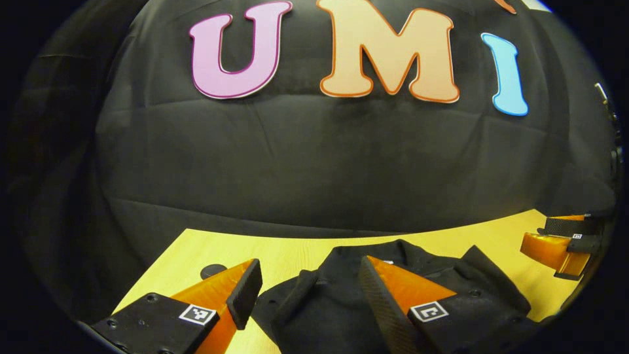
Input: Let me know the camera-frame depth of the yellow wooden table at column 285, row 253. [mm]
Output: approximately 345 mm
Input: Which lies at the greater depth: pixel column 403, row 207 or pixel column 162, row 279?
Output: pixel column 403, row 207
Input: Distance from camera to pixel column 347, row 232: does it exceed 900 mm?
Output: no
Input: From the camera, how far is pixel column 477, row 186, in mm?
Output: approximately 434 mm
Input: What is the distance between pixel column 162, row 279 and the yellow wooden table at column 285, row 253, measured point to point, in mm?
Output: approximately 232 mm
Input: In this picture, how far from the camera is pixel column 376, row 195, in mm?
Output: approximately 435 mm
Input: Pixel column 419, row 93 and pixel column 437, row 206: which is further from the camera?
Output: pixel column 437, row 206
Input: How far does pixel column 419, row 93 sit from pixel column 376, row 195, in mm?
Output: approximately 268 mm
